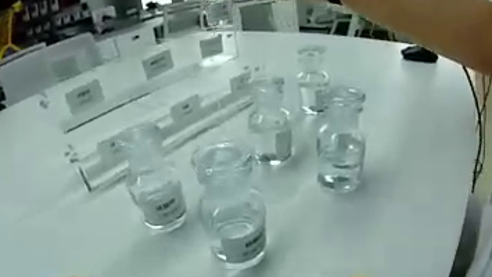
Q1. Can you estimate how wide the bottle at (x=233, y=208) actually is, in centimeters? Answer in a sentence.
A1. The bottle at (x=233, y=208) has a width of 4.2 centimeters.

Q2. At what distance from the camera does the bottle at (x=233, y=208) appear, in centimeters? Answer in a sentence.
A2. Seen from the camera, the bottle at (x=233, y=208) lies at a depth of 18.5 centimeters.

